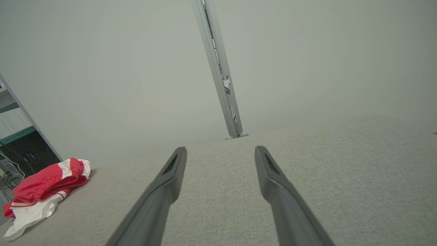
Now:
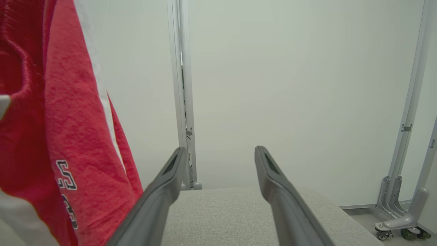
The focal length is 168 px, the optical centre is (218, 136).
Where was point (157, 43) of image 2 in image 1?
out of view
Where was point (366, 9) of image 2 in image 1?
out of view
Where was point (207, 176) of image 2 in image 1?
[253, 125]
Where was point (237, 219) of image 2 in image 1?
[298, 153]
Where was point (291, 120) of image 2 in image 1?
[347, 39]
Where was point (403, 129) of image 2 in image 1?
out of view
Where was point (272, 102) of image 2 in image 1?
[320, 21]
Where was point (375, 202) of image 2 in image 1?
out of view
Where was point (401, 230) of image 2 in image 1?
out of view
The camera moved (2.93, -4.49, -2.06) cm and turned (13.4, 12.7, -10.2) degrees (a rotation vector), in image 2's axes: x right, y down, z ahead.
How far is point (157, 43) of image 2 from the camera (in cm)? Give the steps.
Match in image 1: out of view, so can't triangulate
Estimated depth ≈ 65.6 cm
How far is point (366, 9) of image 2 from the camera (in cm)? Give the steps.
Match in image 1: out of view, so can't triangulate
Estimated depth ≈ 65.1 cm
